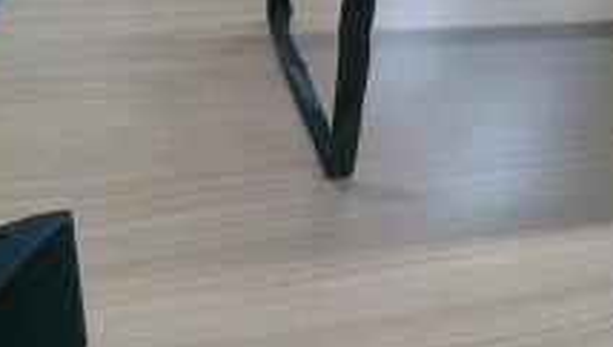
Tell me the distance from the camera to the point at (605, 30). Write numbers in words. Nineteen inches.
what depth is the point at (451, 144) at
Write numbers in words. Thirteen inches.
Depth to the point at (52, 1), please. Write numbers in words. Eighteen inches.
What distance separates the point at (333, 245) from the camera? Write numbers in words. Ten inches.
